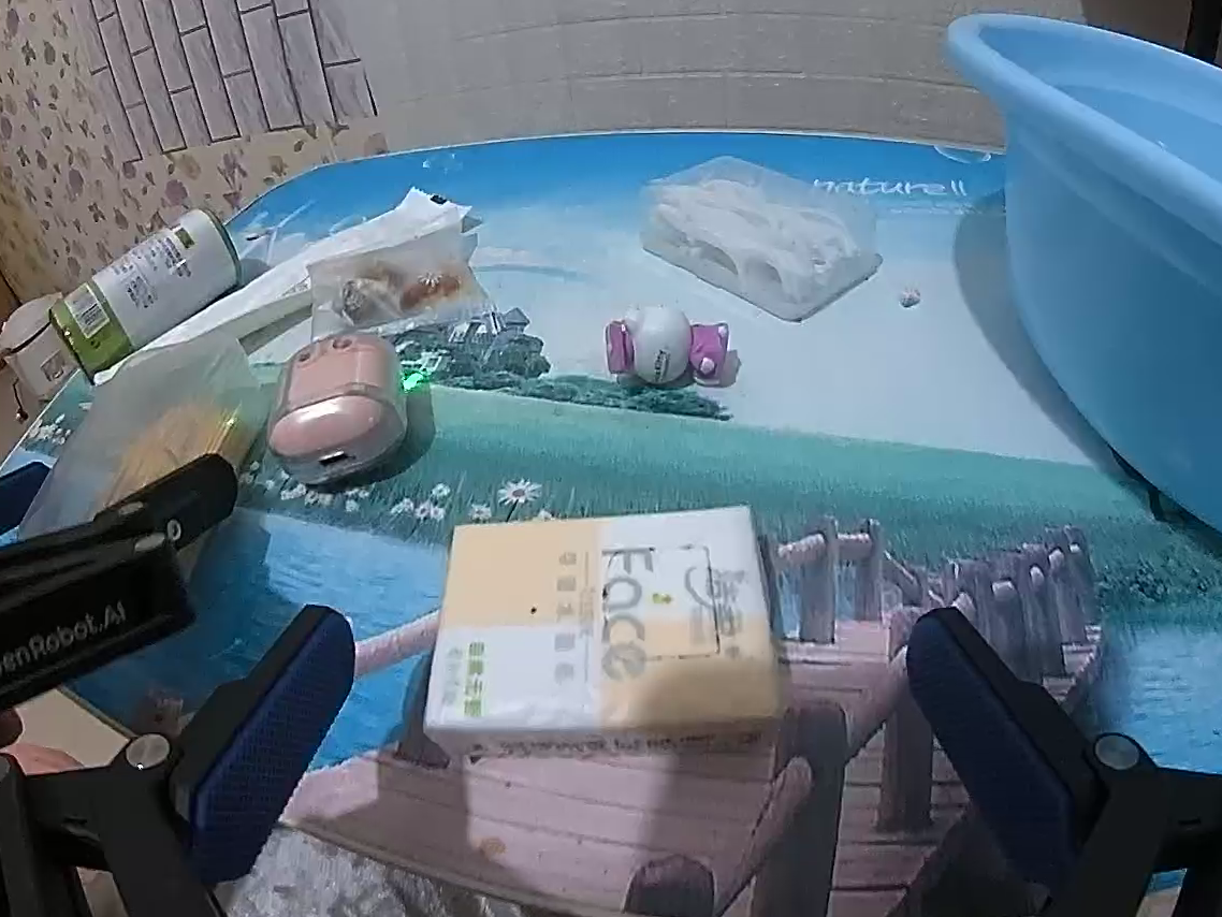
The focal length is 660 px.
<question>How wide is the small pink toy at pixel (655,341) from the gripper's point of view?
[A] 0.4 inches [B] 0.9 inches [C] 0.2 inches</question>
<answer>[B] 0.9 inches</answer>
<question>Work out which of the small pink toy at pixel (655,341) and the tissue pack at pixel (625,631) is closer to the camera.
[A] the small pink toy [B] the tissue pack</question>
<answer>[B] the tissue pack</answer>
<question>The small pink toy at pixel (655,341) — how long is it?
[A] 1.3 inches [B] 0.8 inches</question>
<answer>[A] 1.3 inches</answer>
